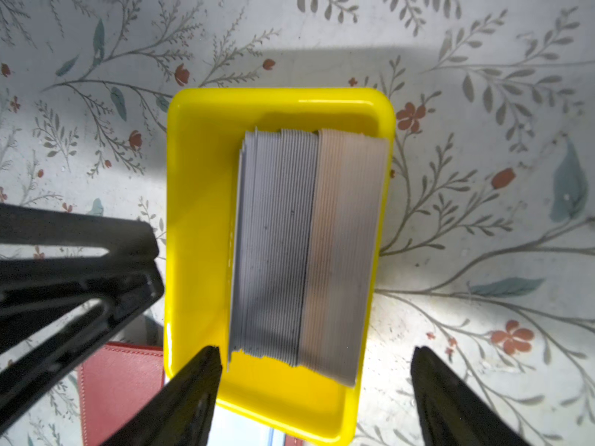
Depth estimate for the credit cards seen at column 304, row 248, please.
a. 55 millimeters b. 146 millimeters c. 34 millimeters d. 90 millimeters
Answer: d
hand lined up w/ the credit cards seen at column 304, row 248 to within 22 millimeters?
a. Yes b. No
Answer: b
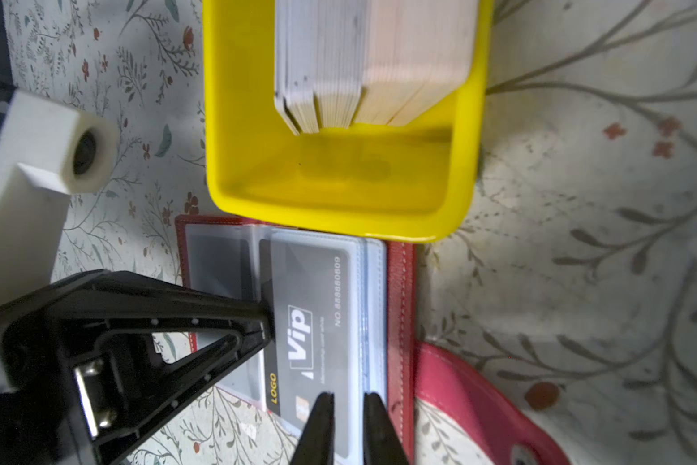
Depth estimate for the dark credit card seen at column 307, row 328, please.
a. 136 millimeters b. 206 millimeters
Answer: a
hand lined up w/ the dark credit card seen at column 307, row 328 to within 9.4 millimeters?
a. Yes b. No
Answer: b
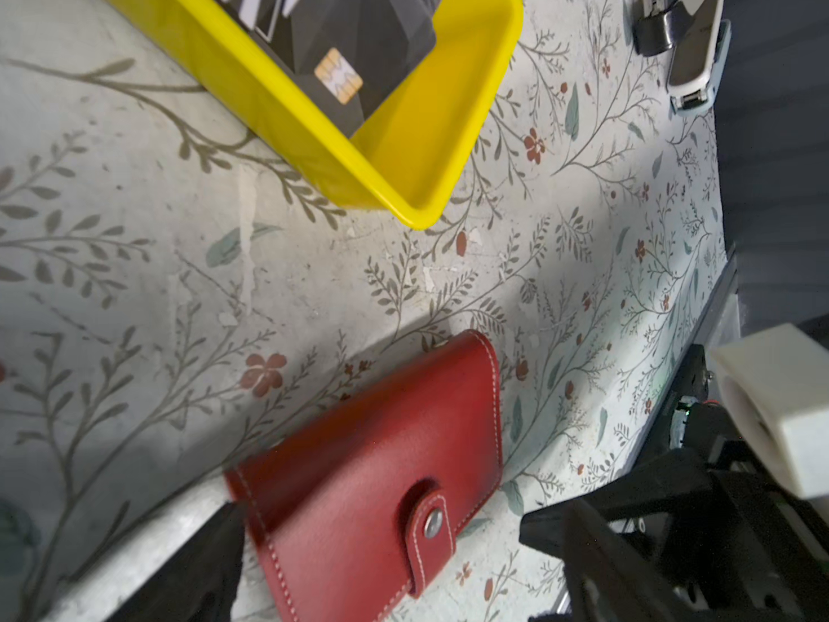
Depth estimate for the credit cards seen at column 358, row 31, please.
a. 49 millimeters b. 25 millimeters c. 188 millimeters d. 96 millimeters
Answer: d
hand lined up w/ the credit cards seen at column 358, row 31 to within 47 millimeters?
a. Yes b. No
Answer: b
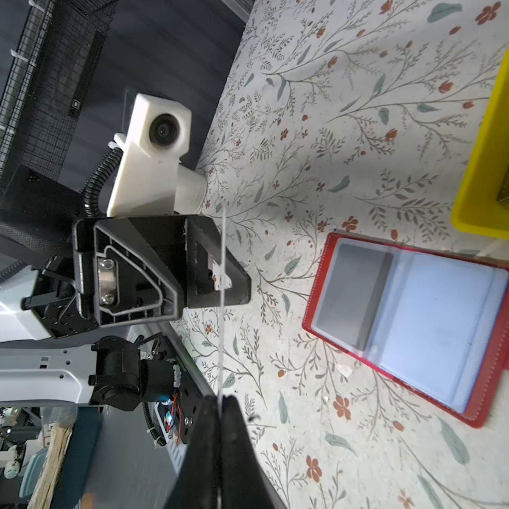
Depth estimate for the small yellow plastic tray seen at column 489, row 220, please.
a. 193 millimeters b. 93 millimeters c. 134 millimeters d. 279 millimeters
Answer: a
